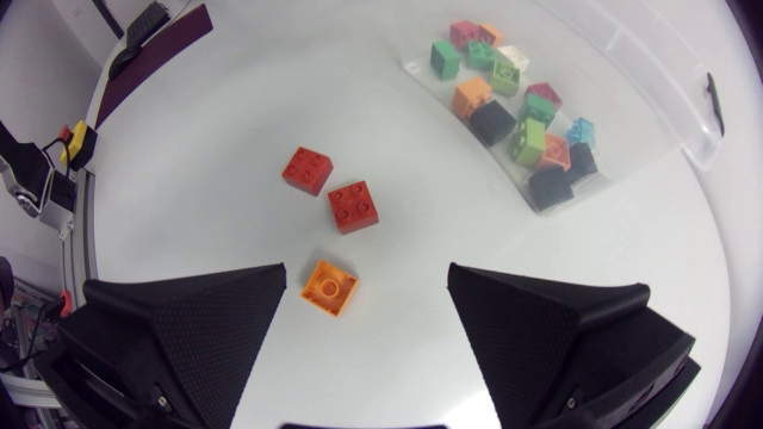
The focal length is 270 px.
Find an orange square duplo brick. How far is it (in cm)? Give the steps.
Location: (330, 286)
Endpoints: (308, 275), (348, 299)
Apparent span = √((348 − 308)² + (299 − 275)²) = 47 px
Real span ≈ 3.3 cm
Depth = focal length × real span / apparent span = 270 × 3.3 / 47 = 19.0 cm
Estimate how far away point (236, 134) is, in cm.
27.0
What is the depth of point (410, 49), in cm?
24.5
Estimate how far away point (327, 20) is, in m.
0.34
